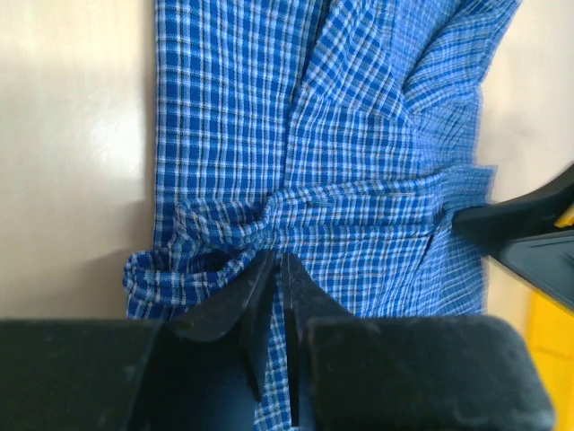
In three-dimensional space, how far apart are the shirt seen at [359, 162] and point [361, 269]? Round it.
Close to 5cm.
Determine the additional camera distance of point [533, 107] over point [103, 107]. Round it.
by 28cm
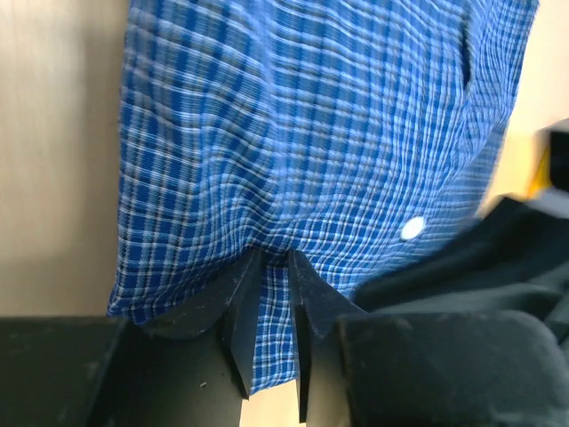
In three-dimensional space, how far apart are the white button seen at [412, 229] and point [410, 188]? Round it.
Close to 3cm.
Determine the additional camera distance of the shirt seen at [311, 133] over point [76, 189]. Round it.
by 3cm
